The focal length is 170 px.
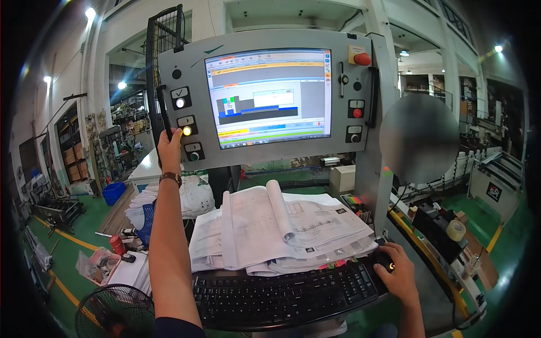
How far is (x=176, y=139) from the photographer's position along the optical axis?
39.3 cm

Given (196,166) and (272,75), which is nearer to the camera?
(272,75)

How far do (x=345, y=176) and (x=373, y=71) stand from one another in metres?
1.186

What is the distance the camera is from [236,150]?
53.7 cm

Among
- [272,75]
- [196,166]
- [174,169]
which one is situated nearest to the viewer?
[174,169]

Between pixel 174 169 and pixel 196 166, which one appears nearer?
pixel 174 169

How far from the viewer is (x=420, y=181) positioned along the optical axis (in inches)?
75.40

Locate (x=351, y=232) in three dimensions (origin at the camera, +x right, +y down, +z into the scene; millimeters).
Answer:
(226, 181, 453)

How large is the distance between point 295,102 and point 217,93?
217mm

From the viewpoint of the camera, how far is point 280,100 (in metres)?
0.451

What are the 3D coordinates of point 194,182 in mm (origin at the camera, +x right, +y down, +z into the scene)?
(-362, 54, 724)

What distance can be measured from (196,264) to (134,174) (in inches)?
74.10

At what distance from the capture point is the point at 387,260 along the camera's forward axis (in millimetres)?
332

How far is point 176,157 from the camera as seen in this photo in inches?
14.83

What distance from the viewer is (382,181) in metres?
0.479

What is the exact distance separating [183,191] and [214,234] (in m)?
0.302

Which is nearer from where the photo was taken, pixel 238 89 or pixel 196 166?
pixel 238 89

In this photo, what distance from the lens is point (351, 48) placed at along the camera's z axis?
36.8 centimetres

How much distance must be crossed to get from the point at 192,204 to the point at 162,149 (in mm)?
391

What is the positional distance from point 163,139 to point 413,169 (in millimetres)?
2810

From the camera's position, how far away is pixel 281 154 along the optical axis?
52.8 cm

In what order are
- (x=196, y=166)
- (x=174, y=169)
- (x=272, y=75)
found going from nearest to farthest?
1. (x=174, y=169)
2. (x=272, y=75)
3. (x=196, y=166)

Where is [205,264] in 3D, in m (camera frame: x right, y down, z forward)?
(-0.184, 0.248, 0.384)
